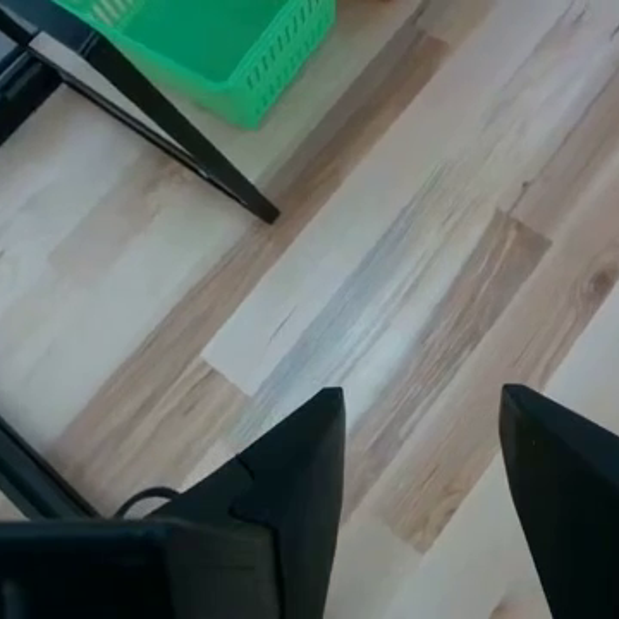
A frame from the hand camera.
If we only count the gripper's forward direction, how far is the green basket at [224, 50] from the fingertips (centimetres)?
29.7 cm
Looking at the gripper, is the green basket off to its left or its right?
Left
